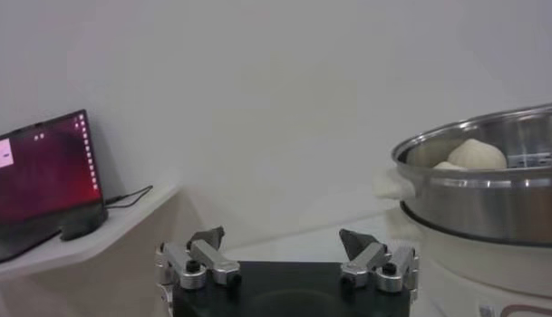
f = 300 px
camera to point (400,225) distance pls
About 0.396 m
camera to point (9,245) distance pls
About 0.568 m
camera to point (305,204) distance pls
About 0.746 m
